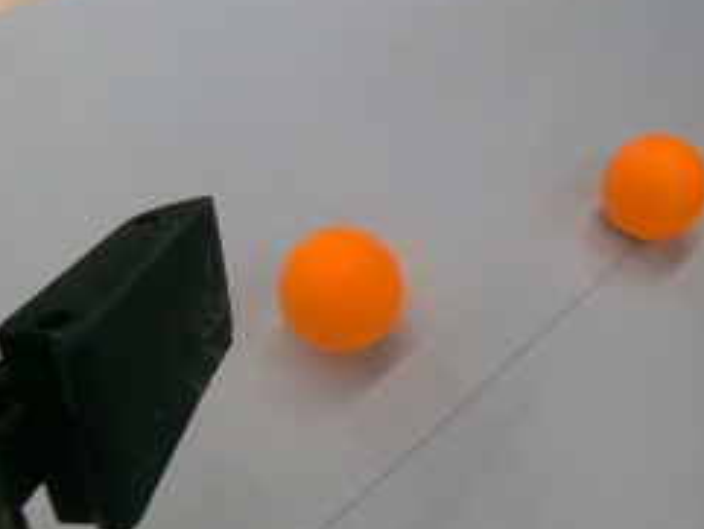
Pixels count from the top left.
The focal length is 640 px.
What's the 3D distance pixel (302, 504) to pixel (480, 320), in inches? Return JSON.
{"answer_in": 3.4}
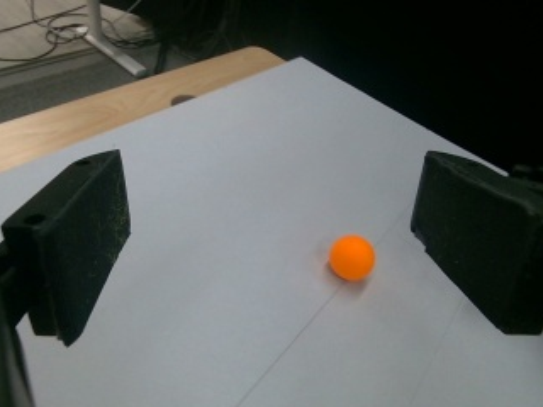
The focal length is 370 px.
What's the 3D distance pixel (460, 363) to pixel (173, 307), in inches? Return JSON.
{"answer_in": 9.5}
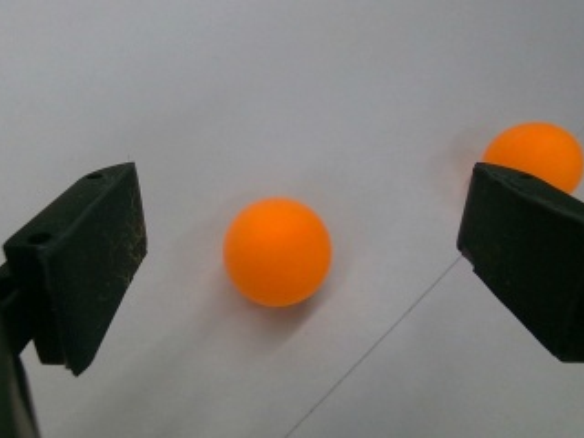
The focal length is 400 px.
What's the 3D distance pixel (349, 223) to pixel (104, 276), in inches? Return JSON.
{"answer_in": 4.7}
